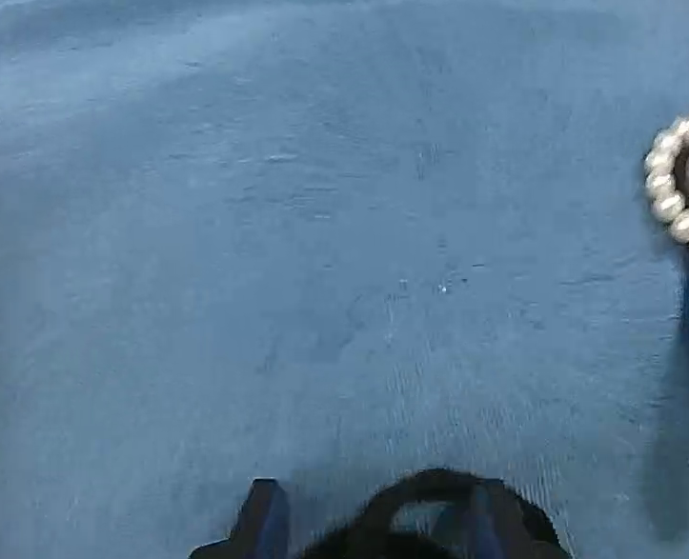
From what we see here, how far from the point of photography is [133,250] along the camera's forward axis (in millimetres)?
143

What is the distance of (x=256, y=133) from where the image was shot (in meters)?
0.161

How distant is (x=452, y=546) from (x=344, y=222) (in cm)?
8.3

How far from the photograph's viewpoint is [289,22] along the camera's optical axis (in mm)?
181

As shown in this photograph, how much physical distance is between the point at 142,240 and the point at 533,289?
0.333ft

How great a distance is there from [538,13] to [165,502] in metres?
0.206

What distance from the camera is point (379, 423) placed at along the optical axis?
127mm

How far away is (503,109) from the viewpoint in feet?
0.572

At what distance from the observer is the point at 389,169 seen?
0.159m

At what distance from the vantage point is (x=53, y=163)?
15.5 centimetres

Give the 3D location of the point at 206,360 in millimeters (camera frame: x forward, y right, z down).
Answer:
(131, -32, 18)

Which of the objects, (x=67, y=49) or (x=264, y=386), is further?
(x=67, y=49)

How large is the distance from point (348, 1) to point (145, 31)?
0.229 ft

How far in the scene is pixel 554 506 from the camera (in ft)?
0.396

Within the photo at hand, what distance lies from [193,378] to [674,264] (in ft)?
0.456

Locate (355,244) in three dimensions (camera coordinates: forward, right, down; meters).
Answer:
(0.148, 0.003, -0.009)

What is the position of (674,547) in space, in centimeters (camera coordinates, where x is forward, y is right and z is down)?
(11.6, 8.1, 6.4)

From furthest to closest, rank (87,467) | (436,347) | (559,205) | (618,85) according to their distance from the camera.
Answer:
(618,85), (559,205), (436,347), (87,467)

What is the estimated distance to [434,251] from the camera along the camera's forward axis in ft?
0.490

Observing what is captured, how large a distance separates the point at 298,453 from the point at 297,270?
0.045m

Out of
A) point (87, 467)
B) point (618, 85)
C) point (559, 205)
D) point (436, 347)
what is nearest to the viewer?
point (87, 467)

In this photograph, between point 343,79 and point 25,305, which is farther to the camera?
point 343,79
